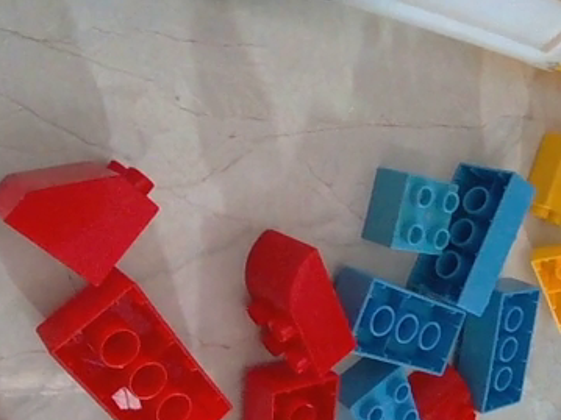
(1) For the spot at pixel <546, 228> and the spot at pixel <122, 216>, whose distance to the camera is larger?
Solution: the spot at pixel <546, 228>
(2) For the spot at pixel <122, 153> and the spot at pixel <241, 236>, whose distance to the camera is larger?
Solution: the spot at pixel <241, 236>
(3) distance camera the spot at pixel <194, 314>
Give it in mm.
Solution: around 228 mm
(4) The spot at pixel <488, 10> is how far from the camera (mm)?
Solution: around 225 mm
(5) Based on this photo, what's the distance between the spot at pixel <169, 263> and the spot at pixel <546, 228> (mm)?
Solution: around 224 mm
